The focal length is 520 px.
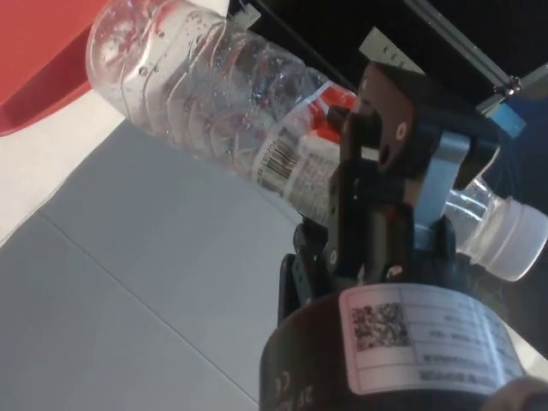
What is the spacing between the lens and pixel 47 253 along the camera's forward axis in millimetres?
1207

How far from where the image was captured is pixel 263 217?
50.51 inches

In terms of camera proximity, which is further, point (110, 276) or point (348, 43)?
point (348, 43)

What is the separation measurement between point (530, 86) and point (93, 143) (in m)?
1.527

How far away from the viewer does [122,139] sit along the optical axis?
49.29 inches

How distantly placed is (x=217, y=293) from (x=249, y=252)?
0.408 ft

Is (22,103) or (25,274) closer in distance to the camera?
(22,103)

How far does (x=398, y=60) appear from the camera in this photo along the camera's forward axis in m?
2.108

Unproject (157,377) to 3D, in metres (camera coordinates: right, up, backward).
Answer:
(-0.274, -0.376, -1.214)

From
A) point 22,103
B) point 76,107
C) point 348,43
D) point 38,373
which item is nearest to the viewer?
point 22,103

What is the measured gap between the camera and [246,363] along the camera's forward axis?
1.246 metres

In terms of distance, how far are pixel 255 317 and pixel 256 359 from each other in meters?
0.099

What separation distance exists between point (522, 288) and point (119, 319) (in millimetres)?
1850

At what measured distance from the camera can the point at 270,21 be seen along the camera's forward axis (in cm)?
242.2

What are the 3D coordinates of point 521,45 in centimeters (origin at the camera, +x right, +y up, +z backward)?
(76.8, 52.9, -164.3)

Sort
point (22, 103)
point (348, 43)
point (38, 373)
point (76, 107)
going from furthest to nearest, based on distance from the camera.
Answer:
point (348, 43), point (38, 373), point (76, 107), point (22, 103)

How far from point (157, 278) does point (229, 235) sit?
19.8 cm

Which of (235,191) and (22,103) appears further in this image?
(235,191)

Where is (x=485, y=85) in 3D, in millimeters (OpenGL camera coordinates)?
(742, 458, -1853)

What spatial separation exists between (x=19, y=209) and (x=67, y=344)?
2.271 ft

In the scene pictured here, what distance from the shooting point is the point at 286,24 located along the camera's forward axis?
2.377 meters

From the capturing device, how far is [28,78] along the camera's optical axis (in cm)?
41.0

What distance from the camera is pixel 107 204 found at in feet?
4.052
